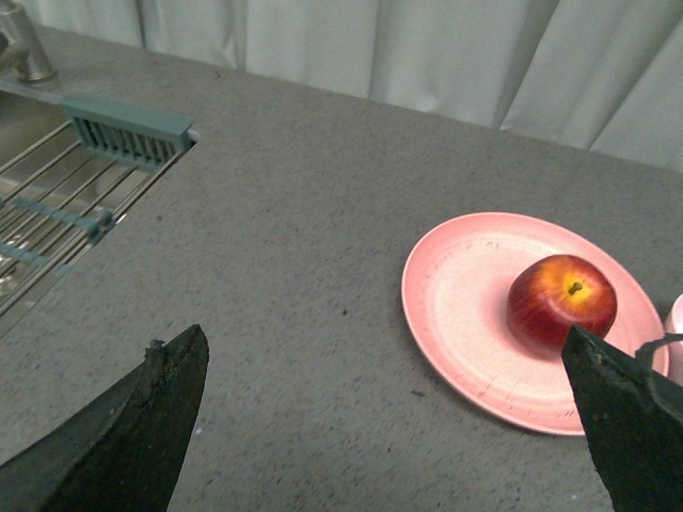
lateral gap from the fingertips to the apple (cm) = 15.7 to the right
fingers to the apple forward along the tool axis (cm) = 18.6
